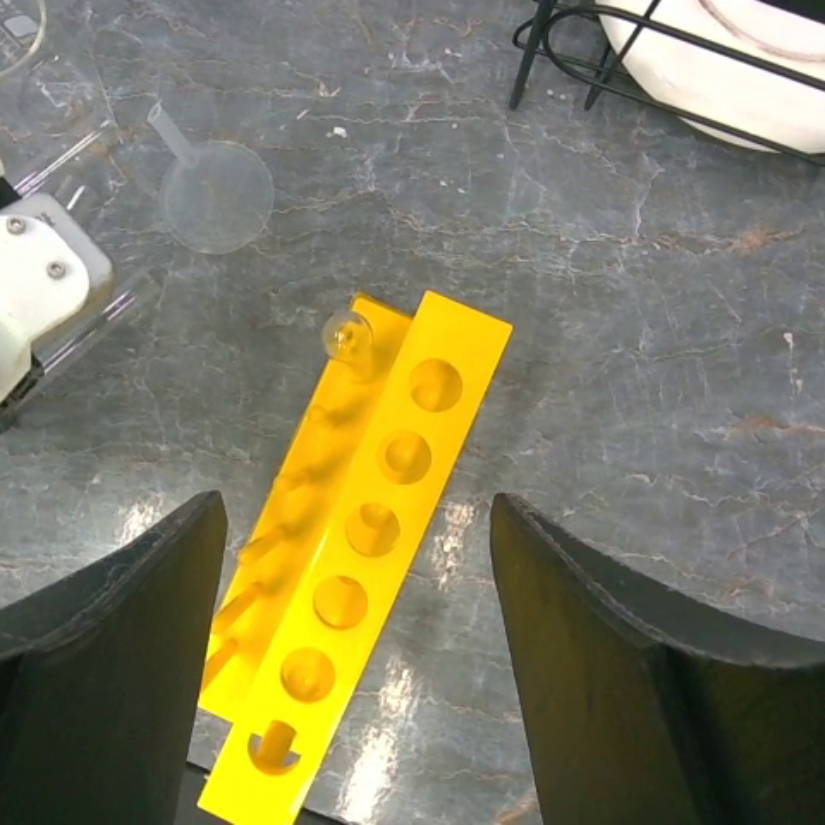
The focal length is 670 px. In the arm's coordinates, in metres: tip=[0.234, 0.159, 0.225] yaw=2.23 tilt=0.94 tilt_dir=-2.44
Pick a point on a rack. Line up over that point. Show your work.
Rack: pixel (385, 516)
Spot straight below the gripper: (376, 488)
Gap right in the image ≈ 0.004 m
Gap up in the image ≈ -0.012 m
Image right, in the arm's axes = (cos(yaw), sin(yaw)) = (cos(2.23), sin(2.23)) = (-0.612, 0.790)
Image up, in the arm's axes = (-sin(yaw), cos(yaw)) = (-0.790, -0.612)
Move = gap right × image right + gap up × image up = 0.004 × (-0.612, 0.790) + (-0.012) × (-0.790, -0.612) = (0.007, 0.011) m
Goal = tip + move = (0.234, 0.159) + (0.007, 0.011) = (0.241, 0.170) m
Length of the move = √(0.007² + 0.011²) = 0.013 m
Lined up before the move (within 0.02 m)? 0.013 < 0.02, so yes
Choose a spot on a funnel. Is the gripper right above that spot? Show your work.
Funnel: pixel (217, 193)
Spot straight below the gripper: (376, 488)
Gap right in the image ≈ -0.091 m
Gap up in the image ≈ 0.160 m
Image right, in the arm's axes = (cos(yaw), sin(yaw)) = (cos(2.23), sin(2.23)) = (-0.612, 0.790)
Image up, in the arm's axes = (-sin(yaw), cos(yaw)) = (-0.790, -0.612)
Move = gap right × image right + gap up × image up = -0.091 × (-0.612, 0.790) + 0.160 × (-0.790, -0.612) = (-0.071, -0.170) m
Goal = tip + move = (0.234, 0.159) + (-0.071, -0.170) = (0.163, -0.011) m
Length of the move = √((-0.071)² + (-0.170)²) = 0.184 m
Lined up (within 0.02 m)? 0.184 ≥ 0.02, so no
